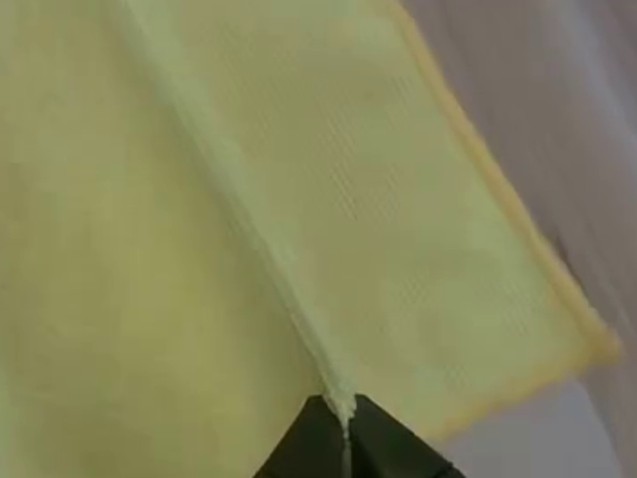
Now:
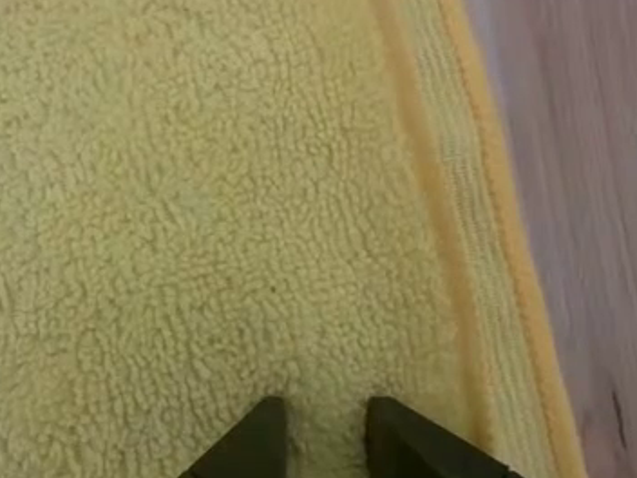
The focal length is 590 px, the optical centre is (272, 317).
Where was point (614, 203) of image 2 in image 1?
[539, 105]
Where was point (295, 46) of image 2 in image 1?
[289, 44]
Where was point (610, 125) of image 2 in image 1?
[522, 52]
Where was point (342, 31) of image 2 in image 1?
[319, 27]
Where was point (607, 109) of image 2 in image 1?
[517, 41]
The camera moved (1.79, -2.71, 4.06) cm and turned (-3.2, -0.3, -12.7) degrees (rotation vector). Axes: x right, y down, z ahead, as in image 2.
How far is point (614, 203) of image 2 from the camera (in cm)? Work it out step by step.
Same point in image 1: (539, 105)
Lens distortion: small
Corrected for the turn = (539, 105) rotated by (3.2, 0.3, 12.7) degrees = (593, 133)
Parallax in y = 133 - 203 = -70 px
Pixels from centre = 133 - 317 = -184 px
Depth = (focal length · move down - pixels from centre · move ahead) / parallax = (590 · (-2.71) - (-184) · 4.06) / (-70) = (-1598.9 - (-747.04)) / (-70) = -851.86 / (-70) = 12.2 cm
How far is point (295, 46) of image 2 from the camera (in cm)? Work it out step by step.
Same point in image 1: (289, 44)
Lens distortion: small
Corrected for the turn = (289, 44) rotated by (3.2, 0.3, 12.7) degrees = (358, 14)
Parallax in x = 358 - 295 = 63 px
Pixels from centre = 358 - 272 = 86 px
Depth = (focal length · move right - pixels from centre · move ahead) / parallax = (590 · 1.79 - 86 · 4.06) / 63 = (1056.1 - 349.16) / 63 = 706.94 / 63 = 11.2 cm
